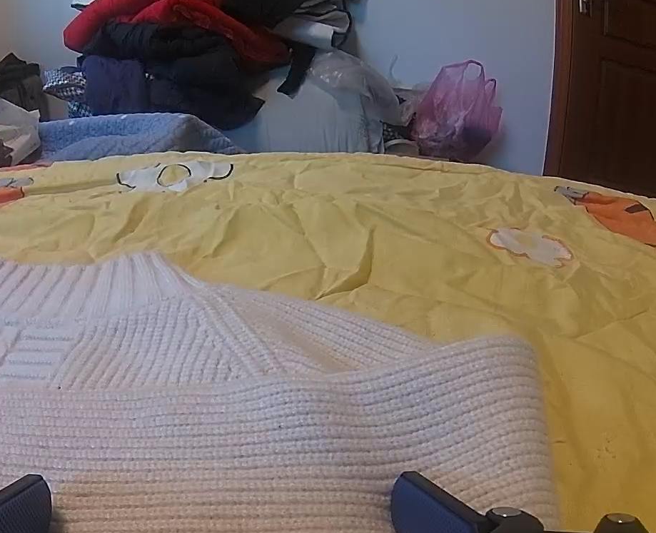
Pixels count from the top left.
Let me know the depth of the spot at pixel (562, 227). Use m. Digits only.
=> 0.372
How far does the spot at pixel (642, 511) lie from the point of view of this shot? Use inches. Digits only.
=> 5.6
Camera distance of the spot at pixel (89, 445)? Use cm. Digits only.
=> 15.5
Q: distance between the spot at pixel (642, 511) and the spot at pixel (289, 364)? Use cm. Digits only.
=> 14.0
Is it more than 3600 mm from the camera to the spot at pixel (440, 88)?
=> No
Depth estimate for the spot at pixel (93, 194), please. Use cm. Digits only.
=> 41.4
